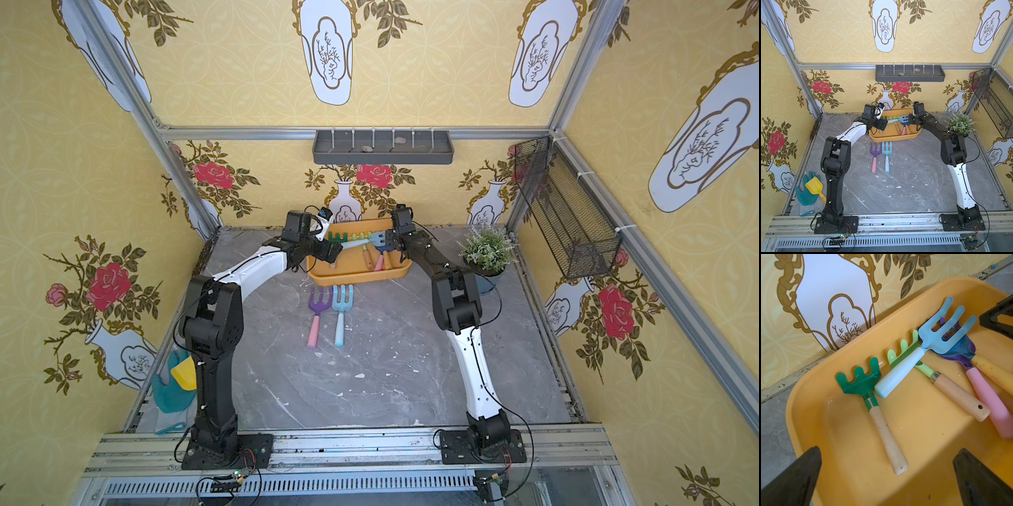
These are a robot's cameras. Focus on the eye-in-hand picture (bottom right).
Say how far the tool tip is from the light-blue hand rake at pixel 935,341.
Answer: 21.3 cm
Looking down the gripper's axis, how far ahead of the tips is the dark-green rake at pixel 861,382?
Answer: 14.7 cm
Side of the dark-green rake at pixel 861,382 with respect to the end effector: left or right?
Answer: left
